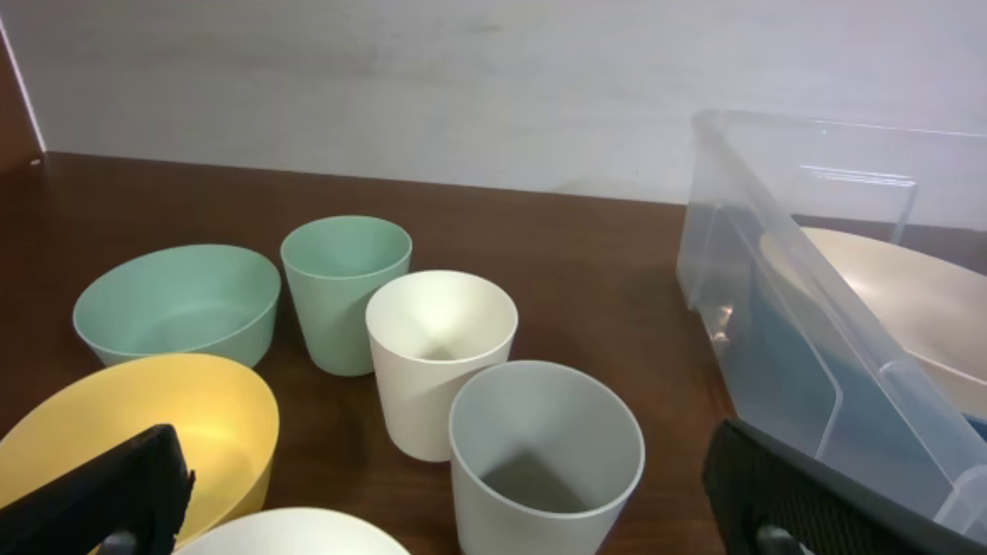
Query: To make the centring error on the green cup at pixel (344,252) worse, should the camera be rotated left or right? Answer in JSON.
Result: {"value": "right"}
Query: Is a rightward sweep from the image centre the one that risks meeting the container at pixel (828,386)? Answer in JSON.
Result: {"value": "yes"}
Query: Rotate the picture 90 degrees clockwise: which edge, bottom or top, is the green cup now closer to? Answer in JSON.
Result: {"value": "top"}
